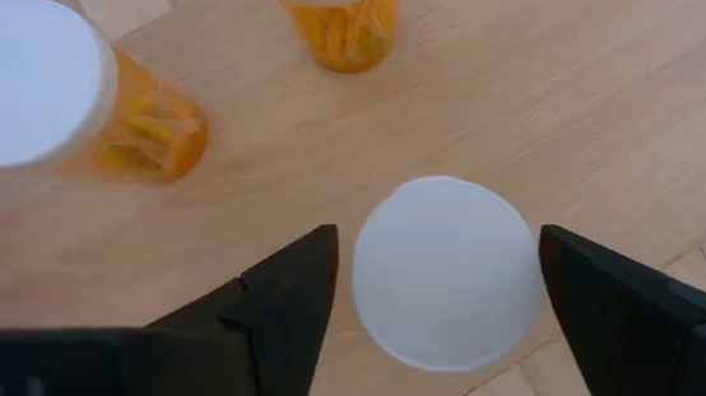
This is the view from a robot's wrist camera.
**Question:** How far is the orange bottle at pixel column 97, row 121 from the fingertips, broken down into sideways, up-down and forward-back? A rough figure will do.
**Answer:** Left: 90 millimetres, up: 30 millimetres, forward: 8 millimetres.

**Question:** how far to the white cap at pixel column 446, row 273 from the fingertips
A rough figure will do.
**Answer:** 13 millimetres.

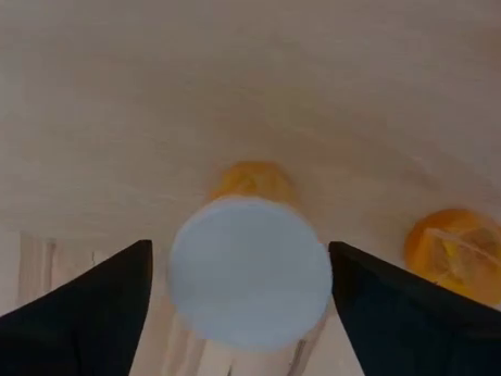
**Question:** how far to the white cap at pixel column 250, row 266 from the fingertips
A rough figure will do.
**Answer:** 18 millimetres.

